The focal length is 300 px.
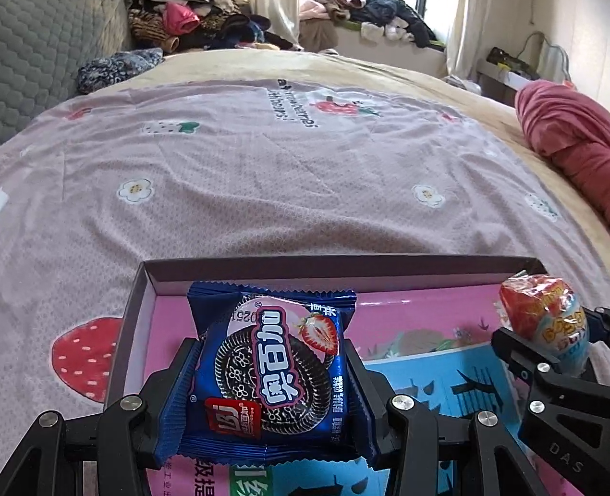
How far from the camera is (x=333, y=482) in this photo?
0.348ft

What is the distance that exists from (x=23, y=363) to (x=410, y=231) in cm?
29.2

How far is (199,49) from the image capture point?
3.732 ft

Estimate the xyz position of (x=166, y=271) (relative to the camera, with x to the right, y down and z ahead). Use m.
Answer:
(-0.077, 0.013, 0.153)

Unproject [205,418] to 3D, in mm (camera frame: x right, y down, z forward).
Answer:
(-32, 56, 82)

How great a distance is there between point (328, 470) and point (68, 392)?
0.144 metres

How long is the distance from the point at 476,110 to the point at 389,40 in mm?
1817

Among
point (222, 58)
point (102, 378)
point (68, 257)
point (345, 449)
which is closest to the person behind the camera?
point (345, 449)

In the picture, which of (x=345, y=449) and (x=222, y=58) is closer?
(x=345, y=449)

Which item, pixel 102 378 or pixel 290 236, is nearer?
pixel 102 378

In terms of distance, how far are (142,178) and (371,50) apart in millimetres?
2552

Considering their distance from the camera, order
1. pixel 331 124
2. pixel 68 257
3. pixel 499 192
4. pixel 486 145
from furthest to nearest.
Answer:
pixel 486 145 → pixel 331 124 → pixel 499 192 → pixel 68 257

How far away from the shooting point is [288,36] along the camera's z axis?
5.480 feet

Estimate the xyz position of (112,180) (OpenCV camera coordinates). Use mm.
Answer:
(-179, -67, 233)

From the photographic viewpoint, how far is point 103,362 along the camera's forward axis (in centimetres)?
12.9

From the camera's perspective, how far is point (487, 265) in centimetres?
19.5

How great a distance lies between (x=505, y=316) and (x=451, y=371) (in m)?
0.077

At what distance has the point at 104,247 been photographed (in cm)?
18.1

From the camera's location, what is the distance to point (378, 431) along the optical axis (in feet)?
0.215

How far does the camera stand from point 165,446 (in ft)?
0.194

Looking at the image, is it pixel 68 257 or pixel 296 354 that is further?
pixel 68 257

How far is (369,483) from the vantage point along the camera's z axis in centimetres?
10.6

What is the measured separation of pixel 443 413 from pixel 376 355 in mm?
54
